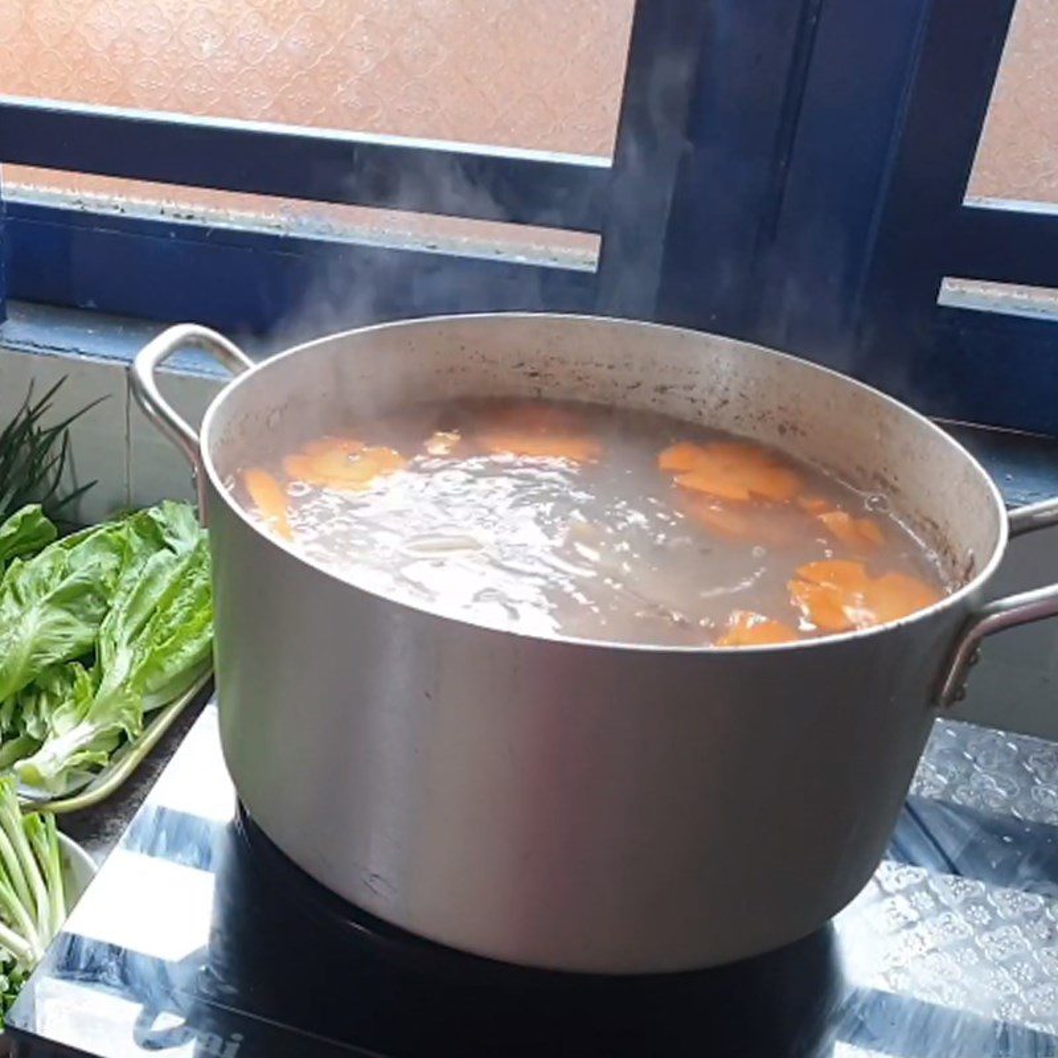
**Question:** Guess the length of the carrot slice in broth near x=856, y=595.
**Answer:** roughly 0.052 m

